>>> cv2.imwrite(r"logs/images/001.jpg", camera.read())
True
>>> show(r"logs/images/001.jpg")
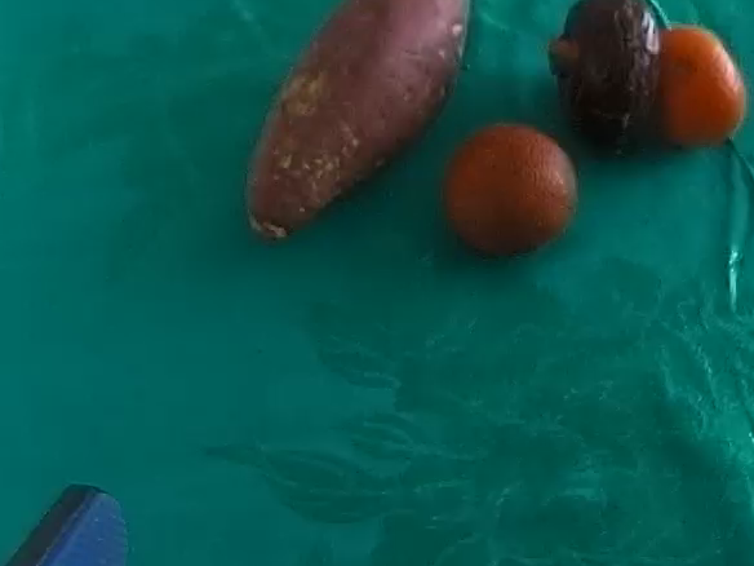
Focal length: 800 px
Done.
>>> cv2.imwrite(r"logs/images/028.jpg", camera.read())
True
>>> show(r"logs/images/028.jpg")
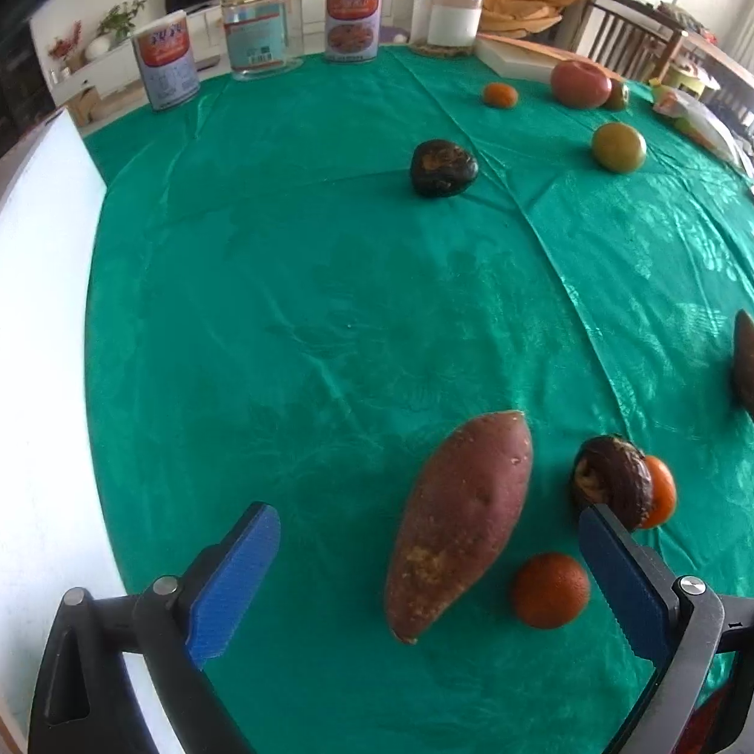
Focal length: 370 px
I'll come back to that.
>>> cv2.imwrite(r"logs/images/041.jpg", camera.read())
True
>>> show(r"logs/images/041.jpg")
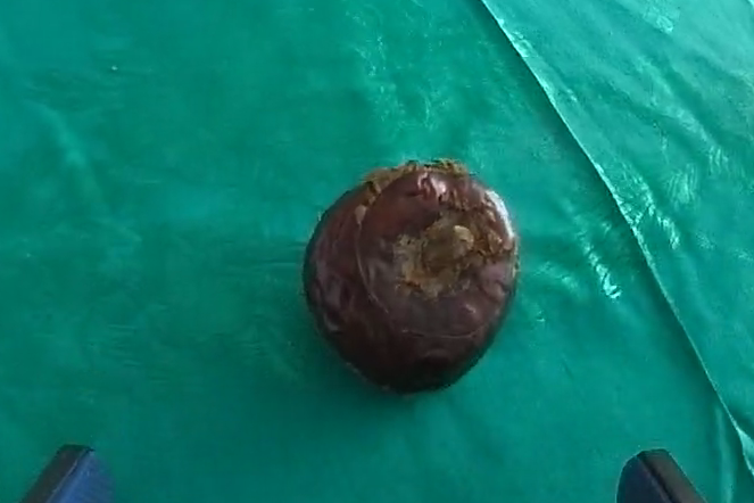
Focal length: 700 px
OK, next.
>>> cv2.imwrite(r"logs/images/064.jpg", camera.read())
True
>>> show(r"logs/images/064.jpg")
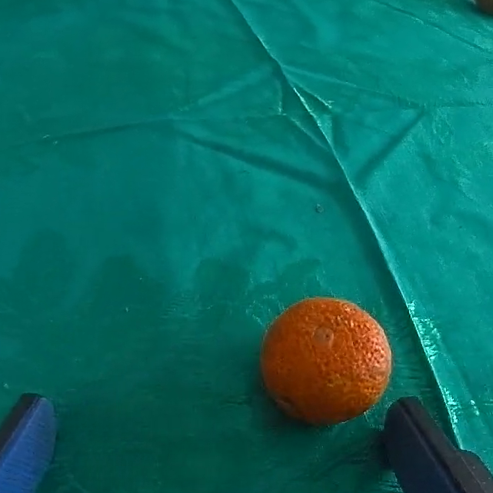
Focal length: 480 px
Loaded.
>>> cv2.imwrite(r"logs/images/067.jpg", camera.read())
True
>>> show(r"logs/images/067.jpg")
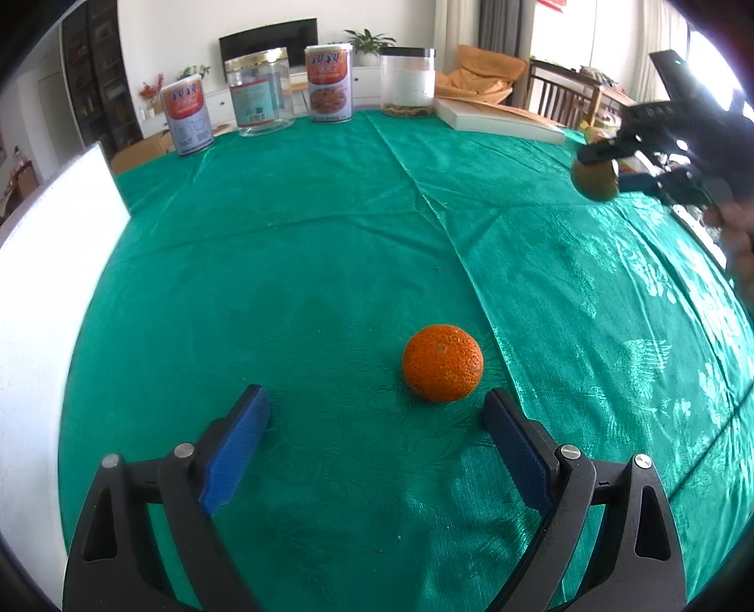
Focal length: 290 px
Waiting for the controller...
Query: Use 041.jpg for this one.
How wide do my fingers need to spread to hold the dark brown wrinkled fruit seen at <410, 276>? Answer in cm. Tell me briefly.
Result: About 4.3 centimeters.
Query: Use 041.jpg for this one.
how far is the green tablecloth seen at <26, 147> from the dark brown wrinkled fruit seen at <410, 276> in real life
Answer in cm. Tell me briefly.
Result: They're about 10.2 centimeters apart.
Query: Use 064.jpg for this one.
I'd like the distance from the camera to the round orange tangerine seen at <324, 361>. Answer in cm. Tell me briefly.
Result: It's roughly 10.4 centimeters from the lens.
